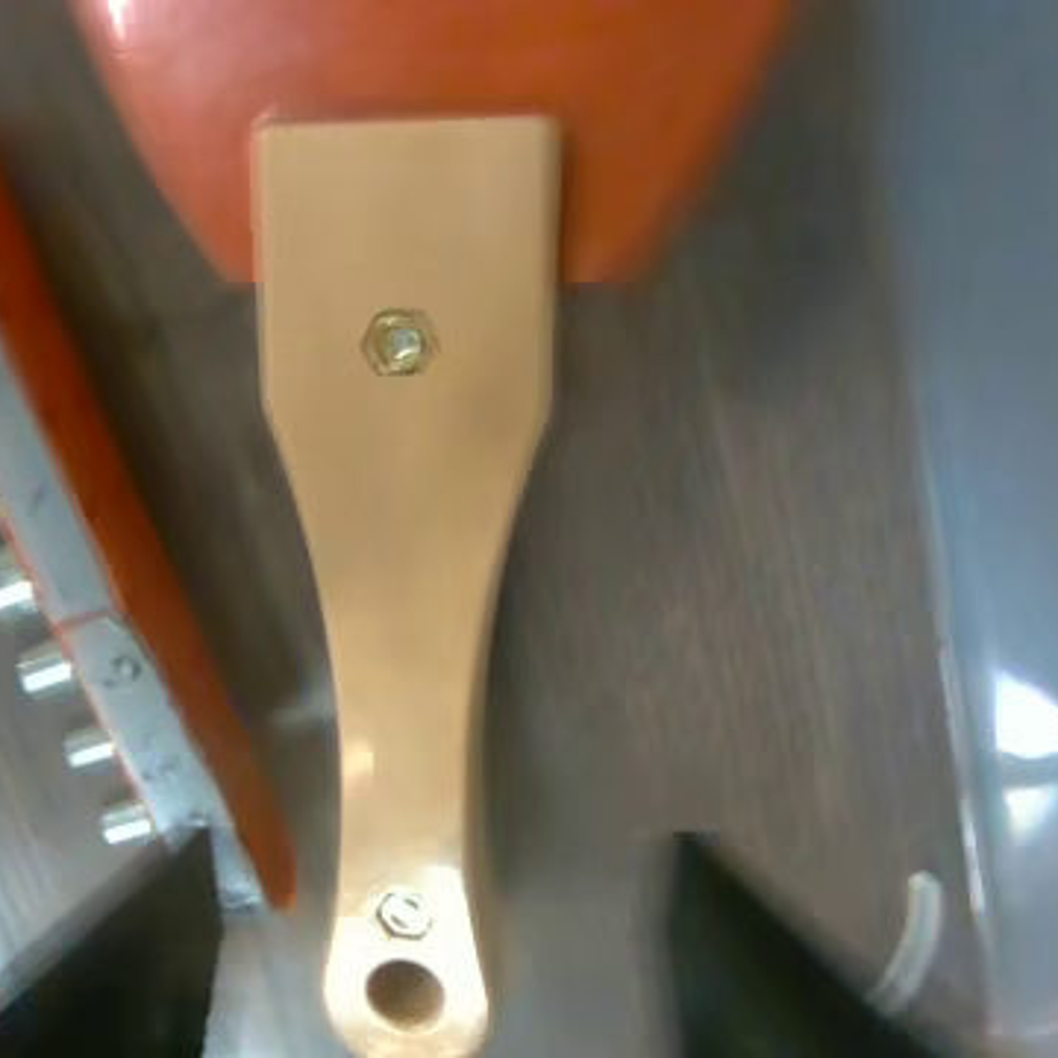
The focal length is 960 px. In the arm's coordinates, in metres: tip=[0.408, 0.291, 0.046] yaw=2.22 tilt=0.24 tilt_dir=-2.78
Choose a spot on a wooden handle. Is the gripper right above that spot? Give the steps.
Wooden handle: at (421, 527)
Spot straight below the gripper: (413, 750)
Gap right in the image ~ 0.001 m
Gap up in the image ~ 0.029 m
Image right, in the arm's axes = (cos(yaw), sin(yaw)) = (cos(2.22), sin(2.22)) = (-0.605, 0.797)
Image up, in the arm's axes = (-sin(yaw), cos(yaw)) = (-0.797, -0.605)
Move = gap right * image right + gap up * image up = 0.001 * (-0.605, 0.797) + 0.029 * (-0.797, -0.605) = (-0.024, -0.017) m
New position = tip + move = (0.408, 0.291) + (-0.024, -0.017) = (0.384, 0.274) m
Distance to move = sqrt((-0.024)**2 + (-0.017)**2) = 0.029 m
Lined up (within 0.02 m)? 0.029 >= 0.02, so no
